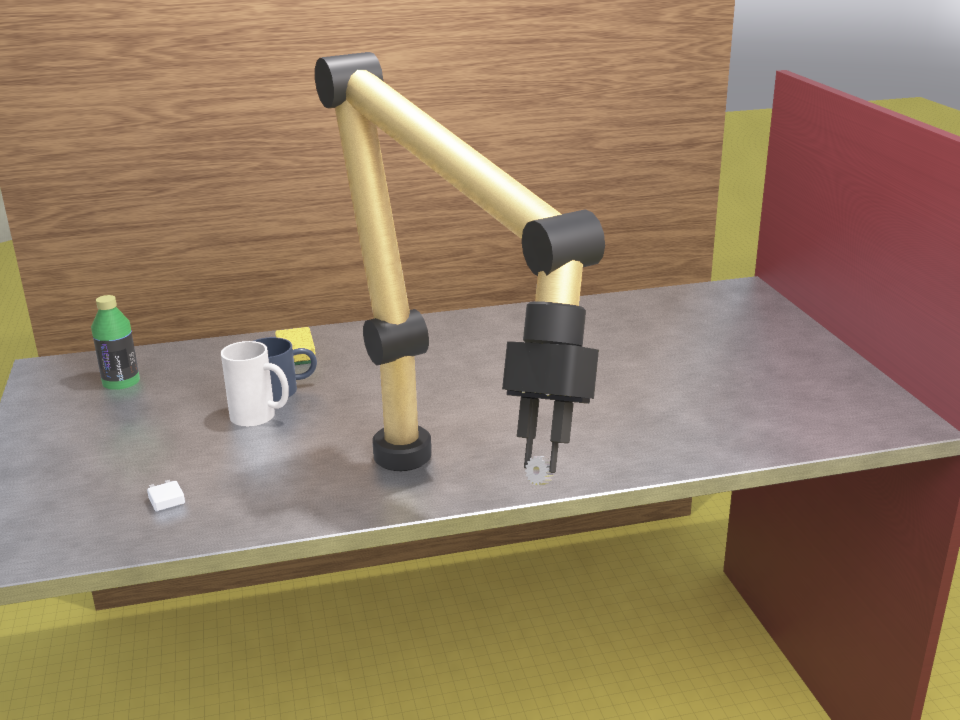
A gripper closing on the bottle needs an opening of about 6 cm.
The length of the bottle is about 16 cm.
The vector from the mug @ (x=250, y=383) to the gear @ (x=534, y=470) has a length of 59 cm.
